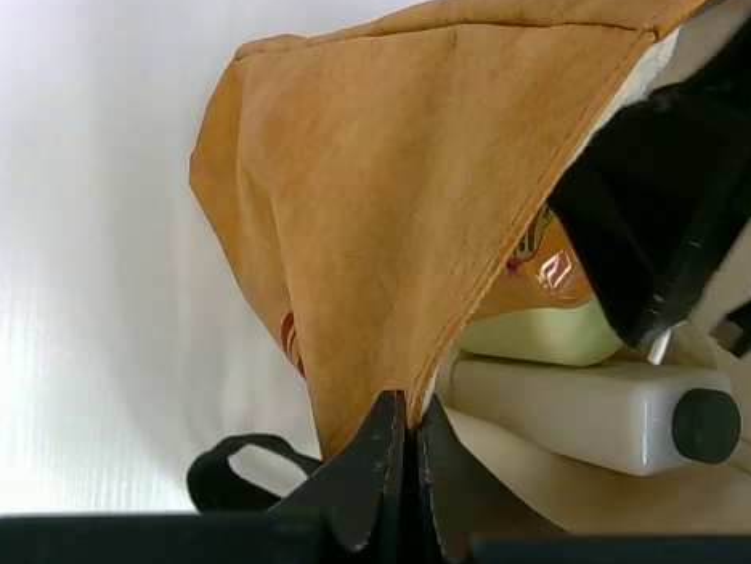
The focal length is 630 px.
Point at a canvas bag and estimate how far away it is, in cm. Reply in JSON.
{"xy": [376, 161], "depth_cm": 15.2}
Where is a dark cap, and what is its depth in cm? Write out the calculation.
Position in the image: (708, 421)
Edges: (706, 389), (706, 461)
Apparent span = 461 - 389 = 72 px
Physical span ~ 3.5 cm
Distance = focal length * physical span / apparent span = 630 * 3.5 / 72 = 30.6 cm
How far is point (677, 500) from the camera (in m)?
0.306
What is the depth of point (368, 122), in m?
0.159
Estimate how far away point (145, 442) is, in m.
0.337
